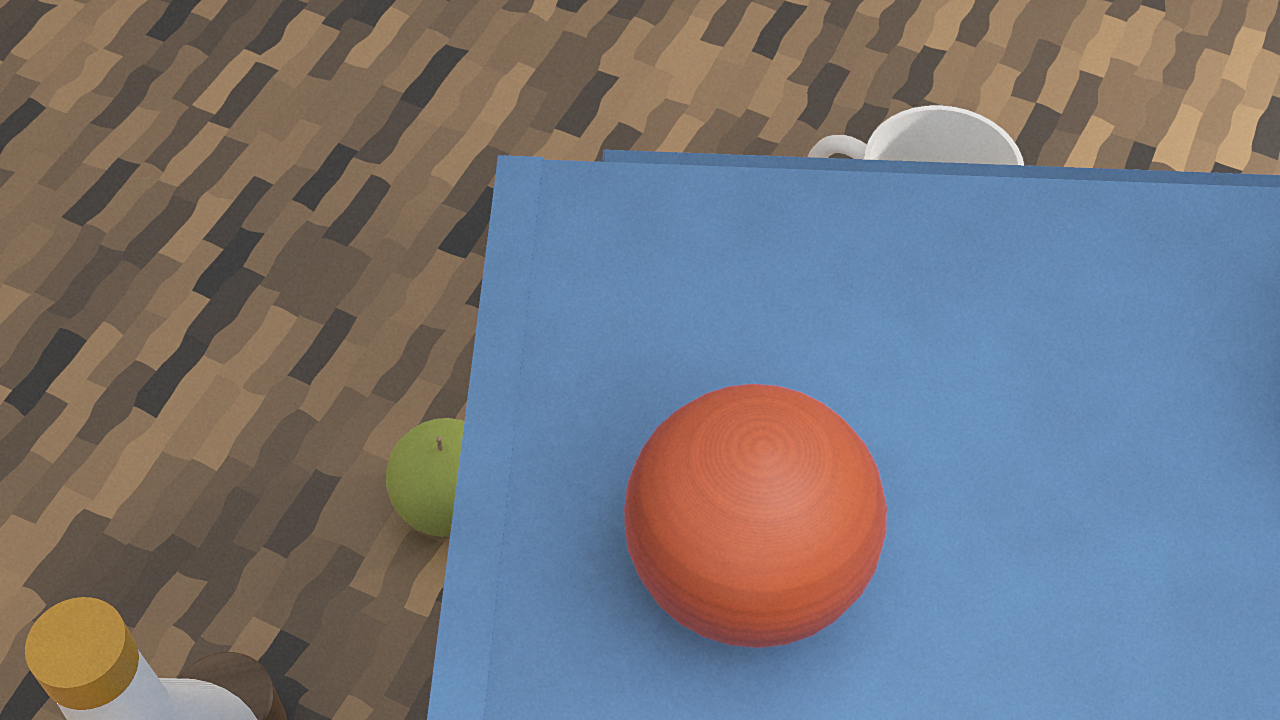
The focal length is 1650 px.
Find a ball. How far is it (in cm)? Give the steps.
Location: (755, 515)
Edges: (662, 423), (847, 608)
Size in pixels = sqrt((847 - 662)^2 + (608 - 423)^2) = 262 px
True size ≈ 5.5 cm
Distance from the camera = focal length * true size / size in pixels = 1650 * 5.5 / 262 = 34.6 cm
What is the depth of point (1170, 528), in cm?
39.0
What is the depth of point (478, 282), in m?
0.957
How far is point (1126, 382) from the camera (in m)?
0.413
